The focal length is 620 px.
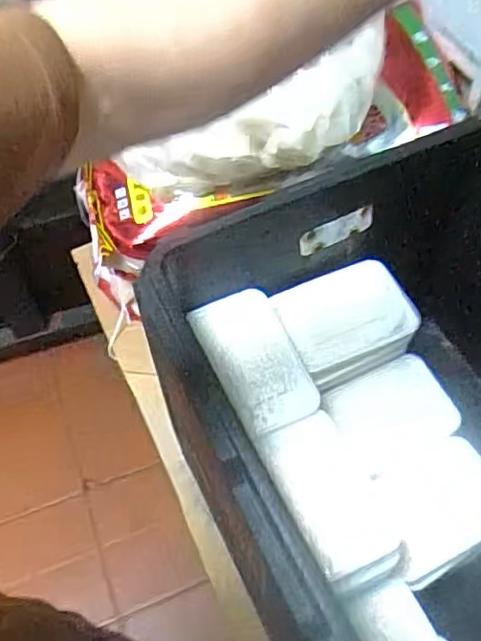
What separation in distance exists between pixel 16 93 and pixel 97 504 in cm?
136.9

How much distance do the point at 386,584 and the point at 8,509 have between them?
3.557 feet

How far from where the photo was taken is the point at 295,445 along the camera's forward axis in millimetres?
674

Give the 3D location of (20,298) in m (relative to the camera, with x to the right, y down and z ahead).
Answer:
(-0.593, -0.061, 1.653)

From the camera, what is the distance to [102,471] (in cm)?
152.0

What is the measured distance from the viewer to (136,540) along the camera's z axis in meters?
1.430

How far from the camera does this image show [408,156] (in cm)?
71.6

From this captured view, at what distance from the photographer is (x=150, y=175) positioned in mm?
837

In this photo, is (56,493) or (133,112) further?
(56,493)

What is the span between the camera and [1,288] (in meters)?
1.623

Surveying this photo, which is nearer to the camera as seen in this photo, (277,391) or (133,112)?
(133,112)

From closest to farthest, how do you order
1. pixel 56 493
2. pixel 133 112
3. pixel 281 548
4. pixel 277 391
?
pixel 133 112 → pixel 281 548 → pixel 277 391 → pixel 56 493

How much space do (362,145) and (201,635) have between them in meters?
1.051

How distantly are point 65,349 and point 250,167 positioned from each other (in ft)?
3.534

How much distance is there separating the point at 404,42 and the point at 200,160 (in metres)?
0.342

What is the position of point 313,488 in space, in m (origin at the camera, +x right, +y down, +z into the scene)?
(0.080, 0.183, 0.680)

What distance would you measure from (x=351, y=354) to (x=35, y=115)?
1.749ft

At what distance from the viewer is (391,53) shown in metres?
0.860

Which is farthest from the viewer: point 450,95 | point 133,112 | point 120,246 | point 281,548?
point 450,95

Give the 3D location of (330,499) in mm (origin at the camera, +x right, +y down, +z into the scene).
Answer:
(99, 197, 684)

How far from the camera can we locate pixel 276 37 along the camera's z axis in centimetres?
28.6

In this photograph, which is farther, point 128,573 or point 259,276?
point 128,573

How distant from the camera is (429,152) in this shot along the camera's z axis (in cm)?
71.7
